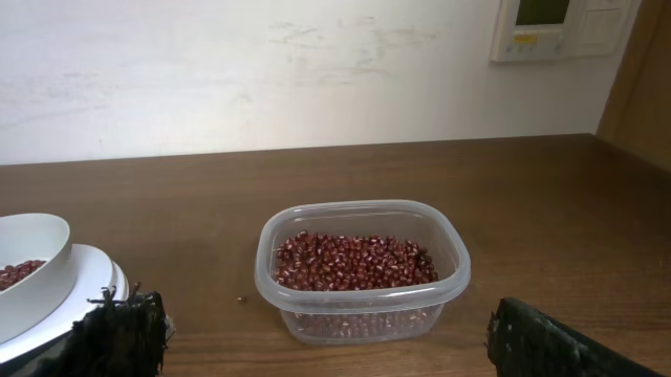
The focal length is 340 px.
Q1. from the fingertips, is the bowl located at (350, 317) under 40 cm away
A1. Yes

